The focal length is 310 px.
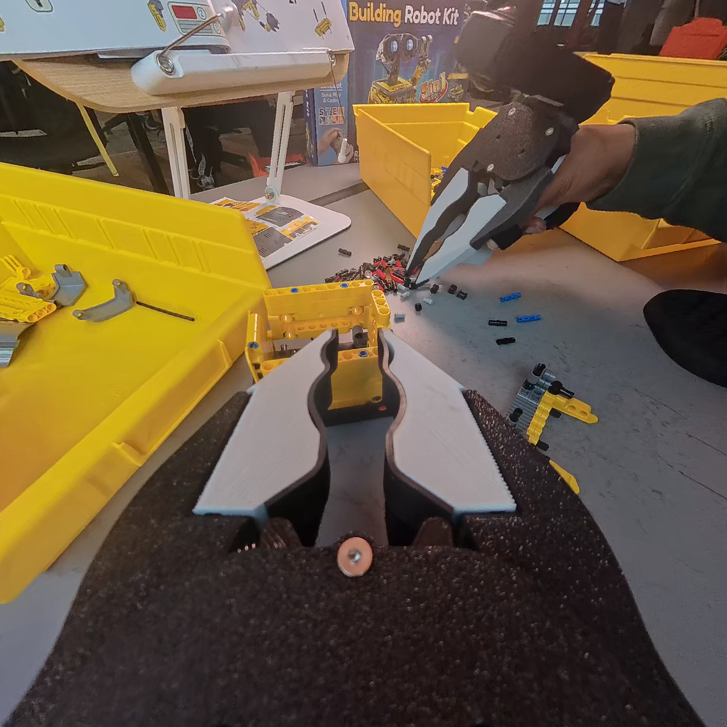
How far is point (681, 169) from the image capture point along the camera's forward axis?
9.68 inches

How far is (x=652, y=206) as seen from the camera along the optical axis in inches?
10.70

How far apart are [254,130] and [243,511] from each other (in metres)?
2.68

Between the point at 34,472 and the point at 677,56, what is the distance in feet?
11.47

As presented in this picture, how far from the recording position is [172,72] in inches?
8.24

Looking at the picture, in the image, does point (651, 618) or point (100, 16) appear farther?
point (100, 16)

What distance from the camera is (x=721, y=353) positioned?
24.5cm

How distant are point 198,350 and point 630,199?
1.221 feet

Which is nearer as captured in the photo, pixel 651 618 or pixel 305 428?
pixel 305 428

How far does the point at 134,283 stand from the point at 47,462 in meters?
0.16

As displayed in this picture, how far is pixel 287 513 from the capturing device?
0.07m

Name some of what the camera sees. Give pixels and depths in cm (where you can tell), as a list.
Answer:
- yellow-and-black brick assembly (322, 306): 20.5 cm
- yellow tray (118, 393)
- yellow bin (393, 157): 39.4 cm
- small grey-yellow sub-assembly (543, 405): 22.0 cm

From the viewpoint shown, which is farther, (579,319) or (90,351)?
(579,319)

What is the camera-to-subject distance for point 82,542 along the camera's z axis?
0.525 feet

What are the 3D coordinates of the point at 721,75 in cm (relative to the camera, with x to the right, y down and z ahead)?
(55.3, -44.4, 47.0)

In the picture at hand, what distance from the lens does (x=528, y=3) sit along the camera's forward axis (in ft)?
6.99

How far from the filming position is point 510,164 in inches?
9.52

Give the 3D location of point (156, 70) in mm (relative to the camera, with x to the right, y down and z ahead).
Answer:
(-138, -195, 204)
